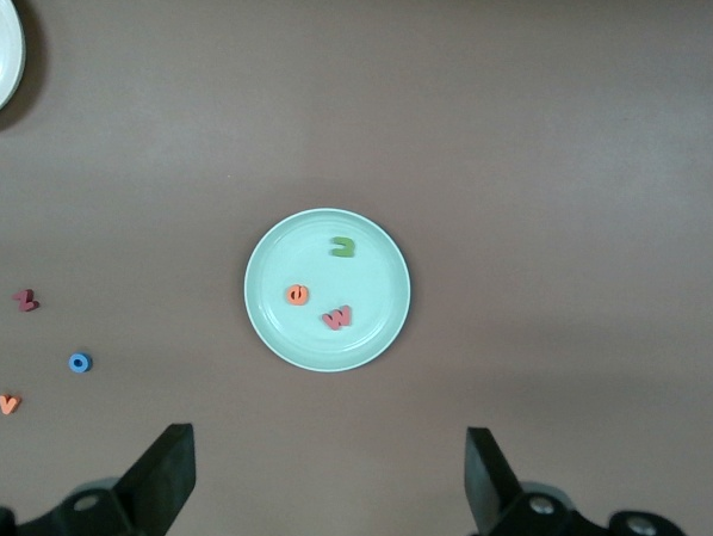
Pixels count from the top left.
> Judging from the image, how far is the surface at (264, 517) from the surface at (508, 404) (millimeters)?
~361 mm
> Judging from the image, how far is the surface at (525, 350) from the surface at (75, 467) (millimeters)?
~618 mm
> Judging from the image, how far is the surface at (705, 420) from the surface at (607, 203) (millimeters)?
~312 mm
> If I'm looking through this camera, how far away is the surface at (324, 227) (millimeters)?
It's roughly 557 mm from the lens.
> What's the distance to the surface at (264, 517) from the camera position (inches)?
About 24.5 in.
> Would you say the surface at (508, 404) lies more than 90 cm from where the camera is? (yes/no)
No
